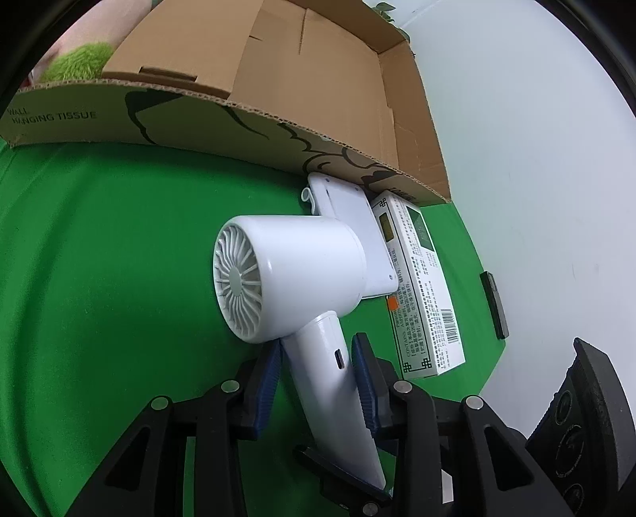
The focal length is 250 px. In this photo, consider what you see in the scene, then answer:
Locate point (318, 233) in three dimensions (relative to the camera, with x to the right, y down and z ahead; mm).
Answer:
(0, -19, 109)

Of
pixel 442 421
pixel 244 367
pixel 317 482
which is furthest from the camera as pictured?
pixel 317 482

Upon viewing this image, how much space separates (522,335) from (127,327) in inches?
29.17

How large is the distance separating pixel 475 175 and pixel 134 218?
0.758m

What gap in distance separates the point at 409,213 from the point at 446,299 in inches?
3.81

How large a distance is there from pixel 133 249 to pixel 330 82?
0.287 metres

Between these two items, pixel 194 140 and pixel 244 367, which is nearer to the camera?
pixel 244 367

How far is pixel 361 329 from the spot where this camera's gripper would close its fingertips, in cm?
6.7

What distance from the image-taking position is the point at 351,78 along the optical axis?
0.852 ft

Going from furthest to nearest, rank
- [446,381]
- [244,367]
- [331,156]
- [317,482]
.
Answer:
1. [446,381]
2. [331,156]
3. [317,482]
4. [244,367]

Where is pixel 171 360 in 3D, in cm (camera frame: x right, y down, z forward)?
(-7.1, 4.1, 9.8)

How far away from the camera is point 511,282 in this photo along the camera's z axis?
49.1 cm

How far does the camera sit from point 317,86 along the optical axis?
22.0 centimetres

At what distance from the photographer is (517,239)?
1.559ft

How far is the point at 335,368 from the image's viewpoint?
0.104 m

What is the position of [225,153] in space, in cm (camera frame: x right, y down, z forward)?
(-6.8, -9.0, 15.3)

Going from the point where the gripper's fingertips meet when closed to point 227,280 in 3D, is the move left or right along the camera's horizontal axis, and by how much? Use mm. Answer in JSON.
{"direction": "left", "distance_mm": 44}

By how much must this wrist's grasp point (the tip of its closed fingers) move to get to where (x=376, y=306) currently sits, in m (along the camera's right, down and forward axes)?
(0.051, -0.007, 0.080)

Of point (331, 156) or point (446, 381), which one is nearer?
point (331, 156)

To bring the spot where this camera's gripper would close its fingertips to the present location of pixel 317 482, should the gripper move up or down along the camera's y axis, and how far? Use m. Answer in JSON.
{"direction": "down", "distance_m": 0.097}

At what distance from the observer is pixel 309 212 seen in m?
0.193

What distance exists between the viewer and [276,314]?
9.5cm

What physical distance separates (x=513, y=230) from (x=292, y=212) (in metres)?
0.614

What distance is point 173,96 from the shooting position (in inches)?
3.13

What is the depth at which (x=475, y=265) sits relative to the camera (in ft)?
1.624

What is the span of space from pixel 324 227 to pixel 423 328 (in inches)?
5.32

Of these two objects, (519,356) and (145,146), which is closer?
(145,146)
